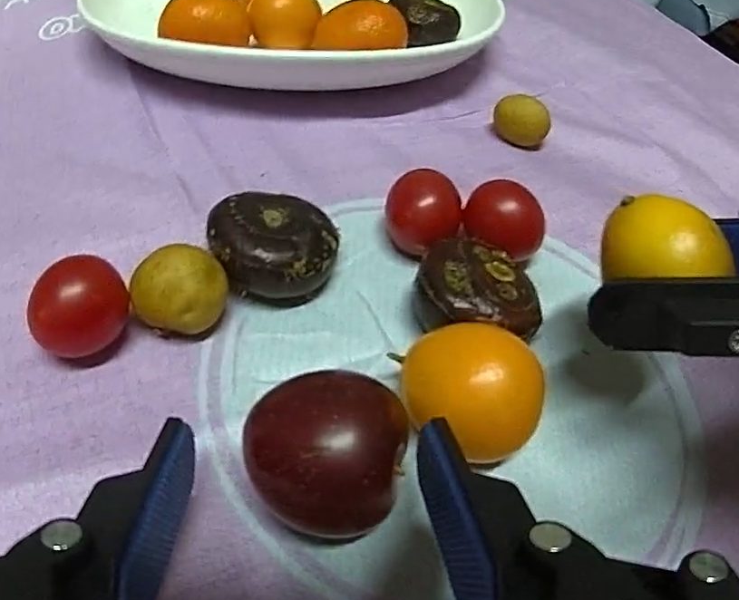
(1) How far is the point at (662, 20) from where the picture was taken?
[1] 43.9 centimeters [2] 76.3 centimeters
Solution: [1]
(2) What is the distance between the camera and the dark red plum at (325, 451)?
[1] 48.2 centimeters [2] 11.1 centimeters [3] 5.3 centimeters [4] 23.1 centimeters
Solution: [2]
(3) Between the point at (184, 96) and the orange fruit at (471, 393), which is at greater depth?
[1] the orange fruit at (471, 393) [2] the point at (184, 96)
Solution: [2]
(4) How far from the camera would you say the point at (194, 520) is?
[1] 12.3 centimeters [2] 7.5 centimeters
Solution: [1]
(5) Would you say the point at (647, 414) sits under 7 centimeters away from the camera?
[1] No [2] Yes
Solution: [1]
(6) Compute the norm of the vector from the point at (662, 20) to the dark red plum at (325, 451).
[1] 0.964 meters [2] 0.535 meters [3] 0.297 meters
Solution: [2]
